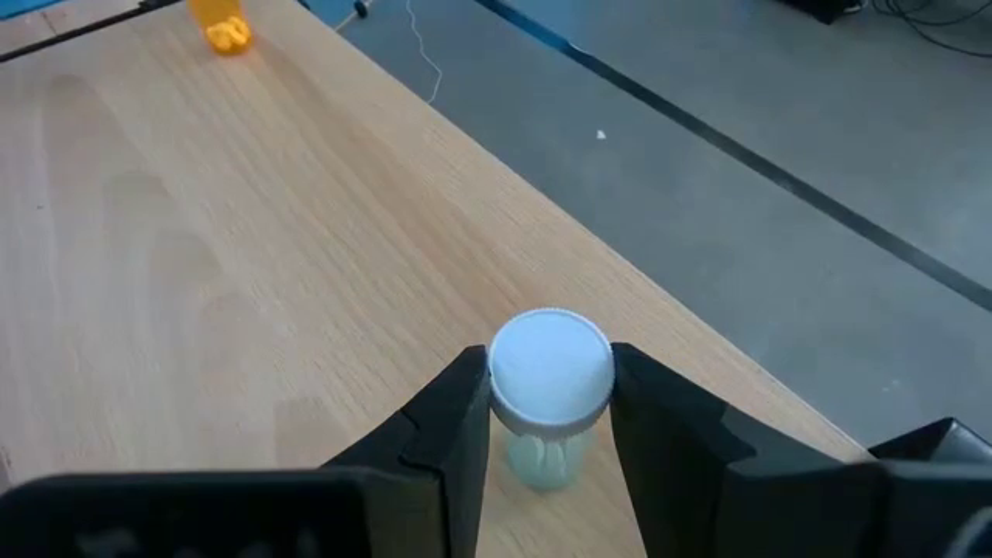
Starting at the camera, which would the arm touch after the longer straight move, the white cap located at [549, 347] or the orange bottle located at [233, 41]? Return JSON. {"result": "the orange bottle"}
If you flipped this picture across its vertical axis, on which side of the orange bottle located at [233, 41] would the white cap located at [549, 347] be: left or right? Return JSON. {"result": "left"}
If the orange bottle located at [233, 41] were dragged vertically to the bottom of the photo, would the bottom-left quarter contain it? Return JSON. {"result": "yes"}
